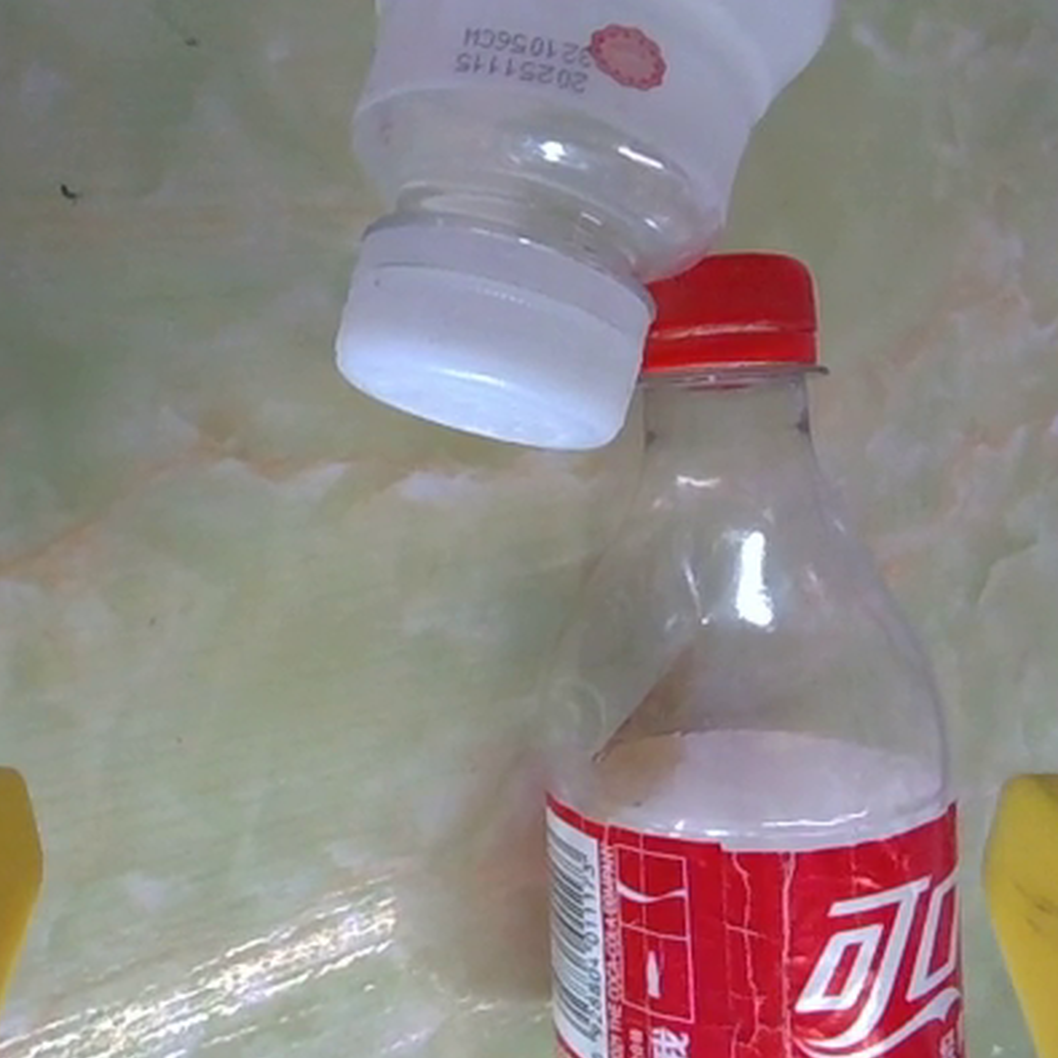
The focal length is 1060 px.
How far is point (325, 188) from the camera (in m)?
0.167
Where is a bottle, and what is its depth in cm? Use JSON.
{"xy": [751, 818], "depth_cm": 14.0}
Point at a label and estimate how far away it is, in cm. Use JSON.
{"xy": [703, 960], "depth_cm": 13.9}
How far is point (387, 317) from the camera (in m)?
0.130
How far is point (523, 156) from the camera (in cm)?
12.6
